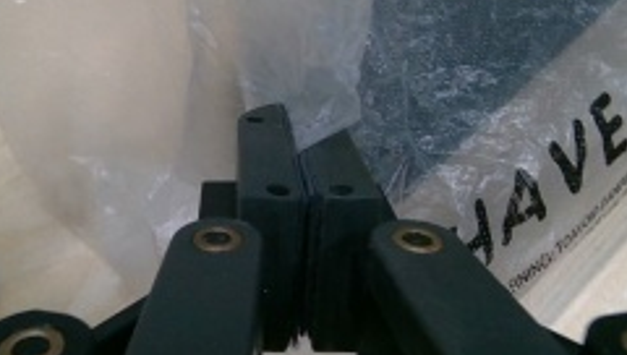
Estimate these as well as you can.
How much distance separates the camera from the surface at (131, 259)? 160 mm
The surface at (607, 267) further away than the spot @ (487, 53)? Yes
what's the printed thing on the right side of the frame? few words clear plastic bag with black lettering
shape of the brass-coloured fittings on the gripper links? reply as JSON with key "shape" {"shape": "ring"}
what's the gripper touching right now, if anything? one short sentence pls The fingertips are up against clear plastic wrapping.
How far would I have to move to get from the spot @ (487, 53) to the surface at (168, 304) in a straight line? 93 mm
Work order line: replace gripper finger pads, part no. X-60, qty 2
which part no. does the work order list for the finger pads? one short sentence The work order lists part no. X-60.
